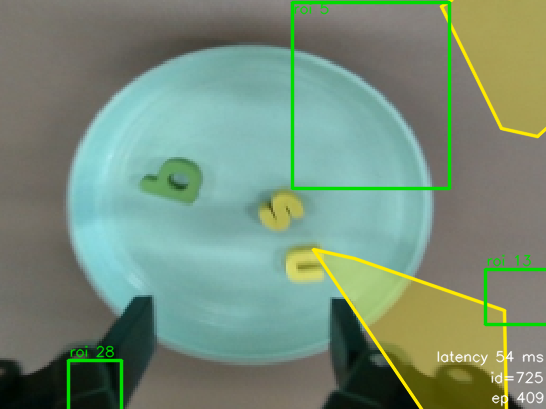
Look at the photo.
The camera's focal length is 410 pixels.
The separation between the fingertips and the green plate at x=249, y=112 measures 4.3in.
